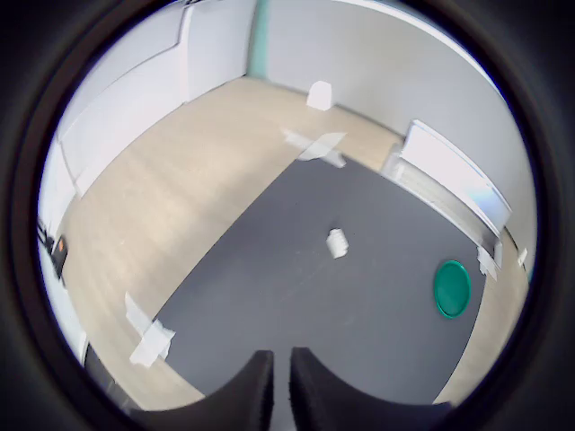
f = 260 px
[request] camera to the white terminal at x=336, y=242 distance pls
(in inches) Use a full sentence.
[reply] Along the camera's viewing axis, the white terminal at x=336, y=242 is 10.9 inches out.
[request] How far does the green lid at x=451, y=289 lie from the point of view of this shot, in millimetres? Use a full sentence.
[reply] The green lid at x=451, y=289 sits 261 millimetres from the camera.
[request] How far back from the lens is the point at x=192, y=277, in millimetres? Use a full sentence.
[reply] The distance from the camera to the point at x=192, y=277 is 263 millimetres.
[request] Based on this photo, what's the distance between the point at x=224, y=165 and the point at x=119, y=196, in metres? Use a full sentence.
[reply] The distance separating the point at x=224, y=165 and the point at x=119, y=196 is roughly 0.196 metres.
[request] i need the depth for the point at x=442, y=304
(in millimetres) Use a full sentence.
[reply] From the lens, the point at x=442, y=304 is about 251 millimetres away.
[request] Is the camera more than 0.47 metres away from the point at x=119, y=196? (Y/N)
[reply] N
